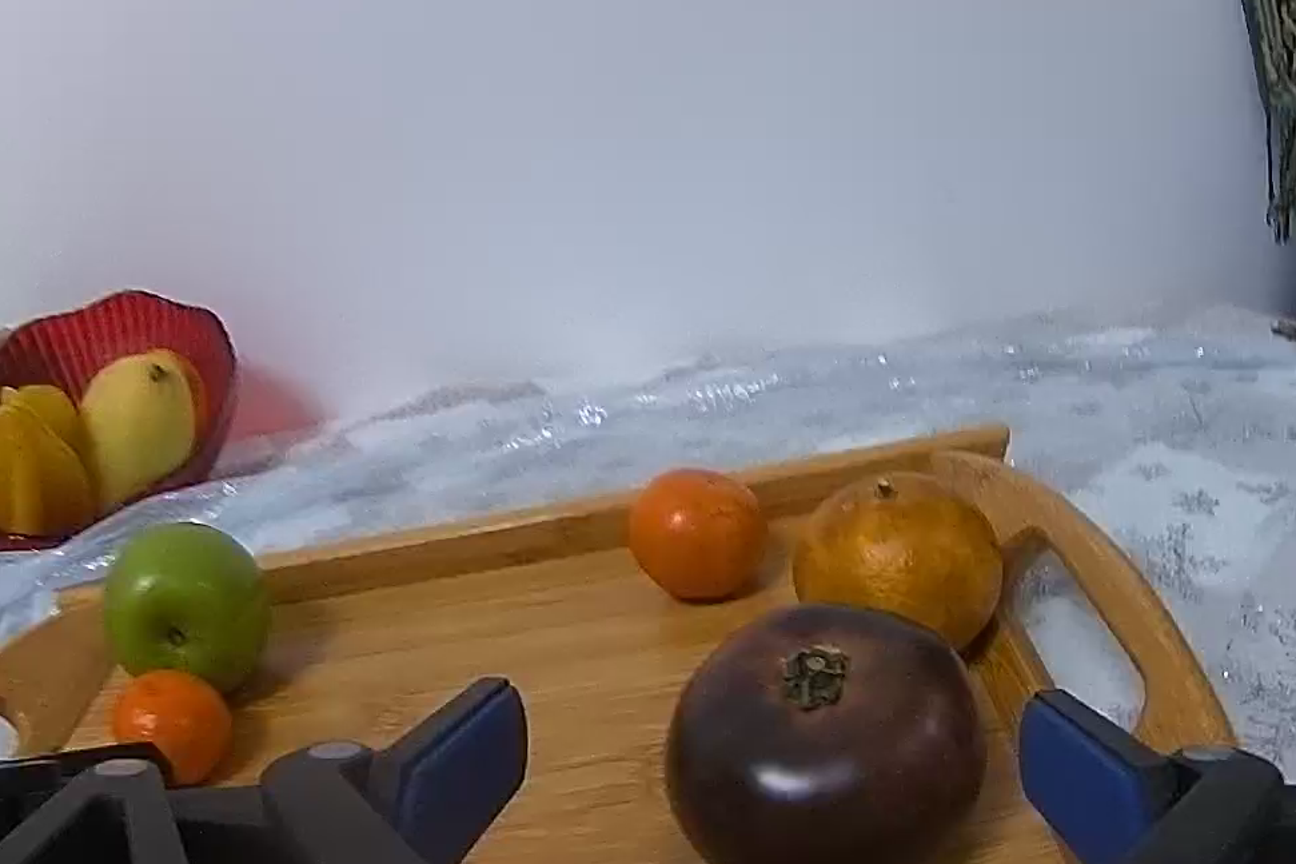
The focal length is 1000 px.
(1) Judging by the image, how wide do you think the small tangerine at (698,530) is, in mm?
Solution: Roughly 44 millimeters.
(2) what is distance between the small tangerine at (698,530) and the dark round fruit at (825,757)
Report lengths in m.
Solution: 0.123 meters
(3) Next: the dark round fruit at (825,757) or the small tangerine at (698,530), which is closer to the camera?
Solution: Going with the dark round fruit.
